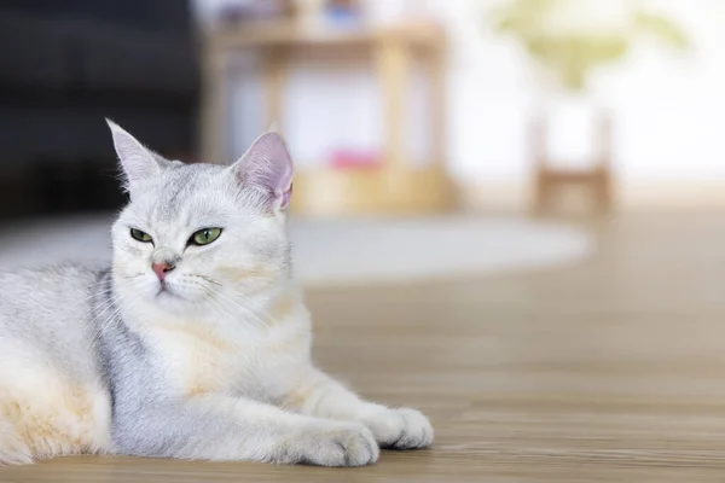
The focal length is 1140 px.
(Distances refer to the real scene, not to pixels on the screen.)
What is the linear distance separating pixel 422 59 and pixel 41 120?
2.52m

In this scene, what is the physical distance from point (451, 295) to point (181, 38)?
262cm

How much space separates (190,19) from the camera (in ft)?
17.0

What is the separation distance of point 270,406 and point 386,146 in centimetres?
431

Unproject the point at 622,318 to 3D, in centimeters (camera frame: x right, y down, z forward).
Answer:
(56, 16, 244)

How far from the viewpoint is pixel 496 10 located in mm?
5914

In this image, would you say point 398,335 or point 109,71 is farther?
point 109,71

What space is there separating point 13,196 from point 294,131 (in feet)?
7.94

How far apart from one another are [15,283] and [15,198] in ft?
8.87

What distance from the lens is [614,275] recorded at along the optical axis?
10.6ft

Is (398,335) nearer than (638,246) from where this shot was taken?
Yes

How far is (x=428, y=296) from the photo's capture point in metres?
2.83

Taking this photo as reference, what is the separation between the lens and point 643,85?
5.92m

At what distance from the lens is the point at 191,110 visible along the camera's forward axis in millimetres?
5133

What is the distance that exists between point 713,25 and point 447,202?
5.36 ft

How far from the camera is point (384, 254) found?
147 inches

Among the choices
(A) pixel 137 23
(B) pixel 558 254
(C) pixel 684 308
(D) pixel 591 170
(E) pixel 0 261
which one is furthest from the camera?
(D) pixel 591 170

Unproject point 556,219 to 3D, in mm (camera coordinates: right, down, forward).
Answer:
(886, -102, 5219)

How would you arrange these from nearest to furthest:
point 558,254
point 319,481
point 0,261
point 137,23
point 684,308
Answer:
point 319,481
point 684,308
point 0,261
point 558,254
point 137,23

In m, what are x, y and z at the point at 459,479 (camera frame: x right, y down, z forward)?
(0.10, 0.25, 1.18)

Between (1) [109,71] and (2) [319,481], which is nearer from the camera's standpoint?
(2) [319,481]

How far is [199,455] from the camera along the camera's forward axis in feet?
4.14

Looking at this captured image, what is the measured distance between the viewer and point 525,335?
224 cm
